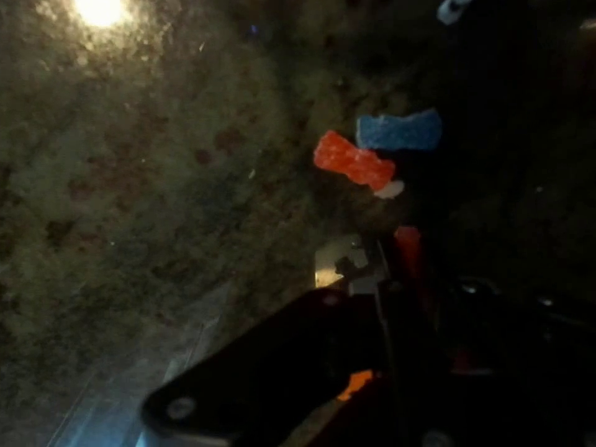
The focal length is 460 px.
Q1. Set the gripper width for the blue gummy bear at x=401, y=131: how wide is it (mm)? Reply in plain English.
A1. A gripper closing on the blue gummy bear at x=401, y=131 needs an opening of about 12 mm.

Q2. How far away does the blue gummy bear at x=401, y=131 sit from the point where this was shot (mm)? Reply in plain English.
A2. The depth of the blue gummy bear at x=401, y=131 is 159 mm.

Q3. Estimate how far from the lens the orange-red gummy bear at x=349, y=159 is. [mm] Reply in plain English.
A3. The distance from the camera to the orange-red gummy bear at x=349, y=159 is 159 mm.

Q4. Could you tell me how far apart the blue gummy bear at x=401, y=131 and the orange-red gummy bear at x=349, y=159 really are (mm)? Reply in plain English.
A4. The blue gummy bear at x=401, y=131 and the orange-red gummy bear at x=349, y=159 sit about 20 mm from each other.

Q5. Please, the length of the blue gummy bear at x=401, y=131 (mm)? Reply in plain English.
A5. The estimate for the length of the blue gummy bear at x=401, y=131 is 30 mm.

